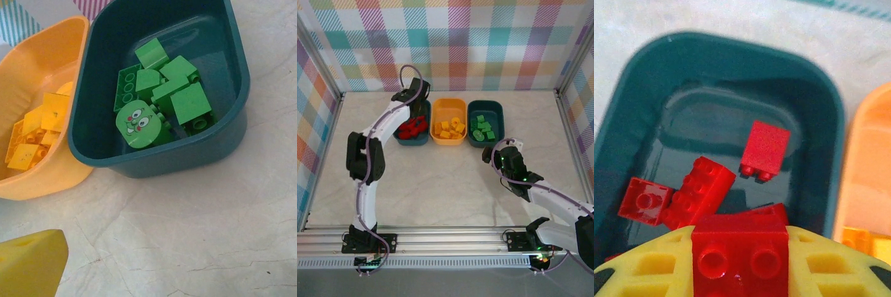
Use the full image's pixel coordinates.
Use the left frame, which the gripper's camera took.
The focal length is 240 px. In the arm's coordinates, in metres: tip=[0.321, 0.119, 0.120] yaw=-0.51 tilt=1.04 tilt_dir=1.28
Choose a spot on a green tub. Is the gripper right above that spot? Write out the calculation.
Green tub: at (173, 162)
Going straight down, the gripper lands at: (239, 265)
Offset right in the picture: about -0.038 m
Offset up in the picture: about 0.076 m
Picture right, in the arm's axes = (cos(yaw), sin(yaw)) = (cos(-0.51), sin(-0.51)) = (0.873, -0.488)
Picture up, in the arm's axes = (-sin(yaw), cos(yaw)) = (0.488, 0.873)
Move = offset right * picture right + offset up * picture up = -0.038 * (0.873, -0.488) + 0.076 * (0.488, 0.873) = (0.004, 0.085) m
Target = tip + move = (0.321, 0.119) + (0.004, 0.085) = (0.325, 0.204) m
Length of the move = sqrt(0.004^2 + 0.085^2) = 0.085 m
Lined up (within 0.02 m)? 0.085 >= 0.02, so no
